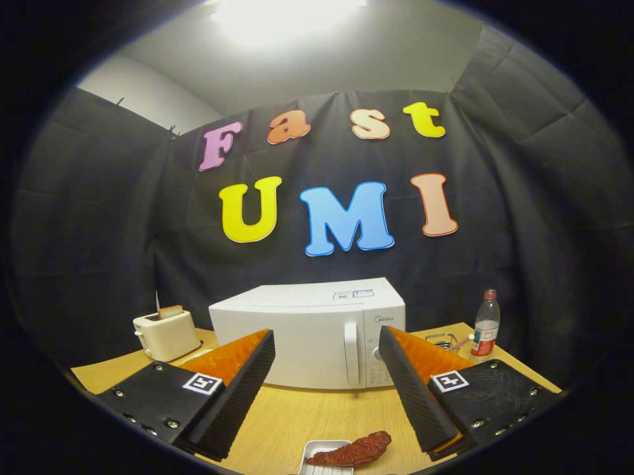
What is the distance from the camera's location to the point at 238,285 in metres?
0.860

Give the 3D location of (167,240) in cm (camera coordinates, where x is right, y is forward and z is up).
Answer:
(-79.3, 94.9, -0.8)

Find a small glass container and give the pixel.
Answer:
(444, 342)

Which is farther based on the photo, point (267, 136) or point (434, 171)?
point (267, 136)

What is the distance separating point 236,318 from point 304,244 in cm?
48.9

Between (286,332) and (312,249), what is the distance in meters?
0.483

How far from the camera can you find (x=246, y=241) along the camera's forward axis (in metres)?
0.883

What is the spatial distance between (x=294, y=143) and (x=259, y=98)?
6.197ft

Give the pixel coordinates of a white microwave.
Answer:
[310,333]

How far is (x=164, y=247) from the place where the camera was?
942 mm

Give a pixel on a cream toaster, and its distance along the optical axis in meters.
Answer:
(166, 333), 0.481 meters

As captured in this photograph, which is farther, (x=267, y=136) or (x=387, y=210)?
(x=267, y=136)

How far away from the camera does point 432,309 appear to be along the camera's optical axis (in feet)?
2.228

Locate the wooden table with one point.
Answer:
(295, 415)

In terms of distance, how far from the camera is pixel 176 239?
94.5cm

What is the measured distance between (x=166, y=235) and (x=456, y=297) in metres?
1.382

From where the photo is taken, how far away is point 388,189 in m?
0.796

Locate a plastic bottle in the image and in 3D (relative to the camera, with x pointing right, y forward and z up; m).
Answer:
[486,324], at (0.356, 0.315, -0.209)

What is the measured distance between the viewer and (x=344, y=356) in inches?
13.09

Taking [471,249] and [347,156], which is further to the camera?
[347,156]

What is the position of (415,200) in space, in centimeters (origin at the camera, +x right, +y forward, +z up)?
(37.6, 76.6, 16.6)

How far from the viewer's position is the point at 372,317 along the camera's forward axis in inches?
12.80

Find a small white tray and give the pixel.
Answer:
(328, 448)
